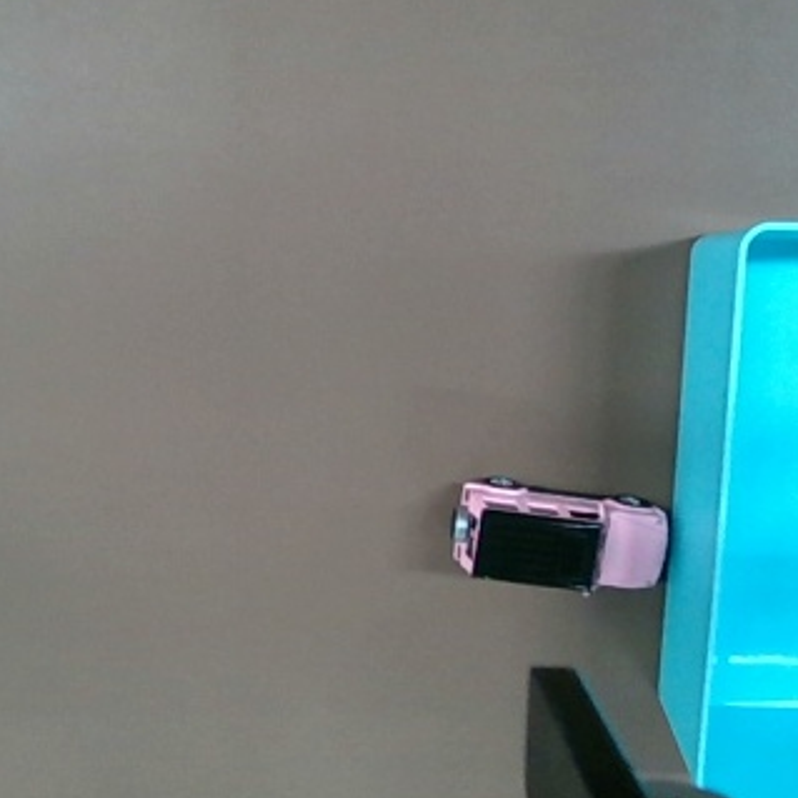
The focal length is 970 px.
Q: What's the jeep's width (cm)?
A: 5.5
Q: What depth would a depth sensor at the camera report for the jeep (cm)?
A: 55.3
Q: How far from the camera would you say the bin is (cm)?
A: 51.9
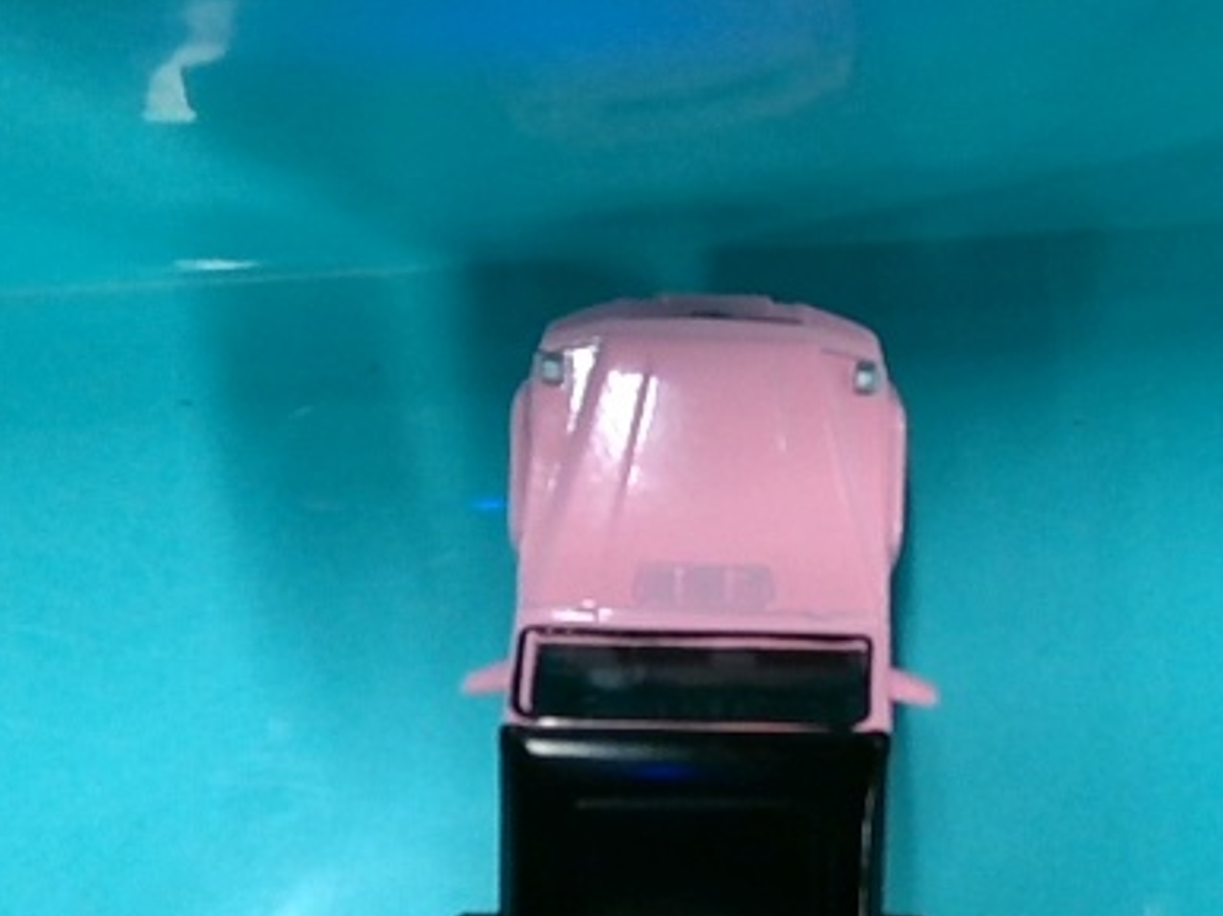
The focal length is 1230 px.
Q: What's the pink jeep toy's width (cm)?
A: 5.0
Q: What depth would a depth sensor at the camera report for the pink jeep toy (cm)?
A: 15.3
